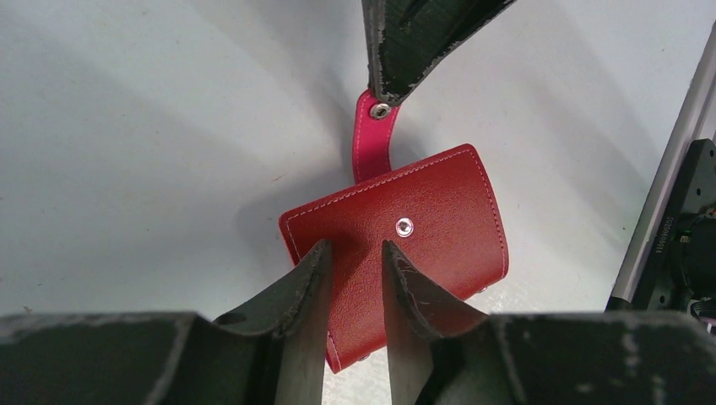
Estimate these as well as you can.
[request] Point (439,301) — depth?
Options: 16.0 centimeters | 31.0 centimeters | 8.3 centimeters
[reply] 8.3 centimeters
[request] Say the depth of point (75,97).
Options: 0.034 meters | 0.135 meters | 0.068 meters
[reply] 0.135 meters
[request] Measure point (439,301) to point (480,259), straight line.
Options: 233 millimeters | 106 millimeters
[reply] 106 millimeters
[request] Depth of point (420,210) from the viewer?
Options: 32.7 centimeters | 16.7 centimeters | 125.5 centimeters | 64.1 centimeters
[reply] 16.7 centimeters
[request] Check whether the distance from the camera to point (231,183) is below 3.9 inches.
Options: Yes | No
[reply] No
